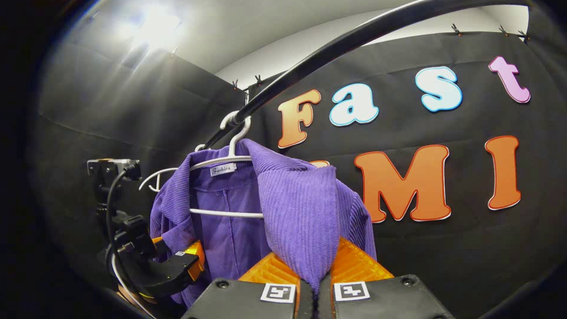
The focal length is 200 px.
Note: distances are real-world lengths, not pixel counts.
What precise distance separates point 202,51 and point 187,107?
69.55 inches

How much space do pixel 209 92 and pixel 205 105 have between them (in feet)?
0.360

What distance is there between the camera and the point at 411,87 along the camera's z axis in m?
0.632

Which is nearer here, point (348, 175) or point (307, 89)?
point (348, 175)

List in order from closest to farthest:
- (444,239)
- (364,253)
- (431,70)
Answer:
(364,253), (444,239), (431,70)

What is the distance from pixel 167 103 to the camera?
3.365 ft

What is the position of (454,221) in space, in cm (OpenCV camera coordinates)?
(60.1, 27.5, 44.6)

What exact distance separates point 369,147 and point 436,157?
0.284 metres

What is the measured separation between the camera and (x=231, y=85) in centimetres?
131.9

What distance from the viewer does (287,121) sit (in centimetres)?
106.3

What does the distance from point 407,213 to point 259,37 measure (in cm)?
269.7

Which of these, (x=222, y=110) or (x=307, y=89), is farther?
(x=222, y=110)

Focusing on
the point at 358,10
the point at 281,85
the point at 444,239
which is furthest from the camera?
the point at 358,10

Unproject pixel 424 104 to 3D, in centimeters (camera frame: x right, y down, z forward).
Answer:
(56.6, -25.3, 58.8)

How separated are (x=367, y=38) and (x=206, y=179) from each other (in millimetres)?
352

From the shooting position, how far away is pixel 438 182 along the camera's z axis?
518 mm

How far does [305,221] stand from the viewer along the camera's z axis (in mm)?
119

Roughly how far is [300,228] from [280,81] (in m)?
0.173

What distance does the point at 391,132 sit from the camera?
673 mm

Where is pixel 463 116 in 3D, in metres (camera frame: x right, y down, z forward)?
(0.684, -0.182, 0.468)

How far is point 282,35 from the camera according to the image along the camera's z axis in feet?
6.732

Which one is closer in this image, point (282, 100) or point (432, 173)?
point (432, 173)

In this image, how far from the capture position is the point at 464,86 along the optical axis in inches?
18.08
